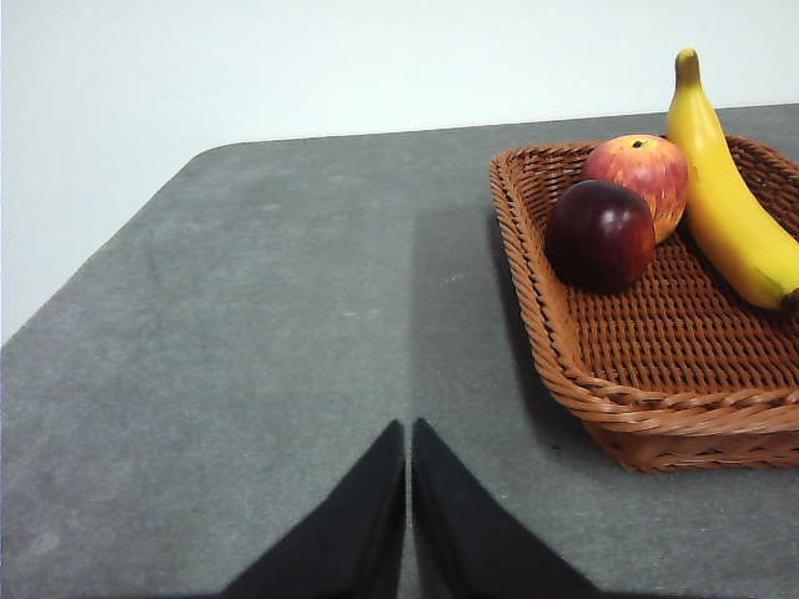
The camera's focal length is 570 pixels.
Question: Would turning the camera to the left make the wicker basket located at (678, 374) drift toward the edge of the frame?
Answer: Yes.

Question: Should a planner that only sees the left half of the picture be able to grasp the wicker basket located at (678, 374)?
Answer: No.

